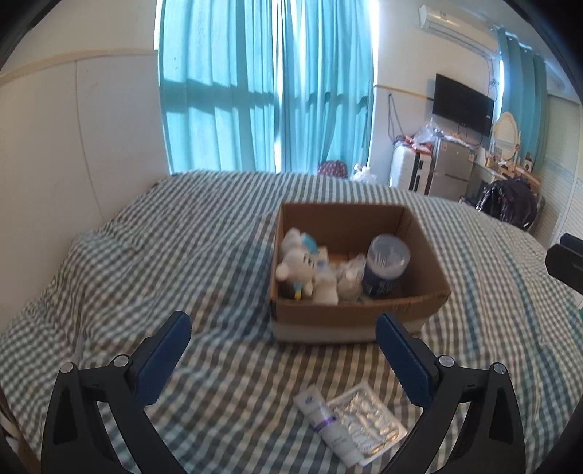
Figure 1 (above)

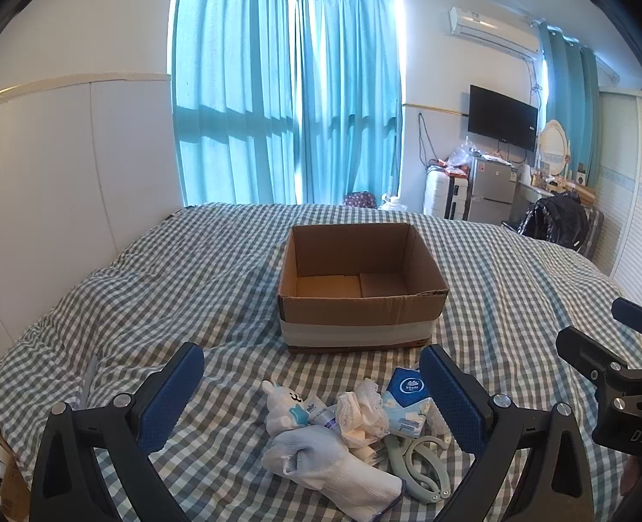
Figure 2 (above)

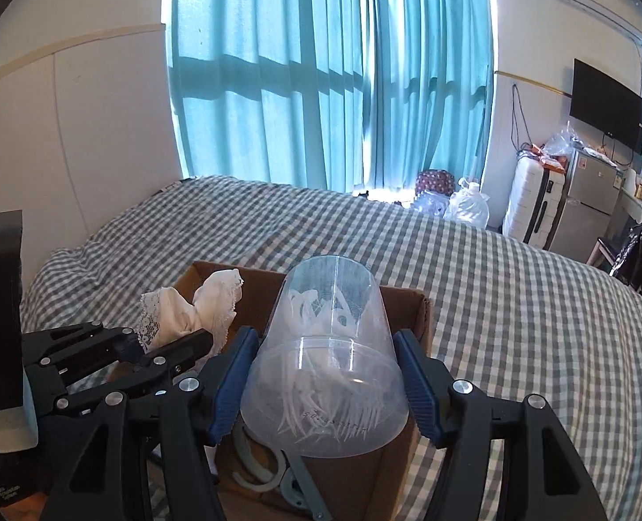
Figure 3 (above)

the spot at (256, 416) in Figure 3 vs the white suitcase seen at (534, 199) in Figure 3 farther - the white suitcase seen at (534, 199) in Figure 3
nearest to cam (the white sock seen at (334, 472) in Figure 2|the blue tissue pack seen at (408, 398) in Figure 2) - the white sock
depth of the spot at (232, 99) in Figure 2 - 110.1 centimetres
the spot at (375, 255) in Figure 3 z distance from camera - 37.8 centimetres
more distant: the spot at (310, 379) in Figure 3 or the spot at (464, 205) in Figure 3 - the spot at (464, 205) in Figure 3
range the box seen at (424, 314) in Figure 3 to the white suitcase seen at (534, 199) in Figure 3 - 159.0 centimetres
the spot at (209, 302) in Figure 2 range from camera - 42.6 centimetres
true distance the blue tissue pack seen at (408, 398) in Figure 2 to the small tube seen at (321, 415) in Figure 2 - 10.2 centimetres
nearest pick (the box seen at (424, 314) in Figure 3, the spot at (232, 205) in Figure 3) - the box seen at (424, 314) in Figure 3
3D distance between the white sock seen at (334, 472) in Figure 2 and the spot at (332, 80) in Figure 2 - 252.8 centimetres
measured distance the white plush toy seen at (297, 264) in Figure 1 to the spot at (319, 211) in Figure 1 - 13.8 centimetres
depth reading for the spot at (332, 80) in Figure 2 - 194.6 centimetres
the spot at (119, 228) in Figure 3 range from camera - 49.4 centimetres
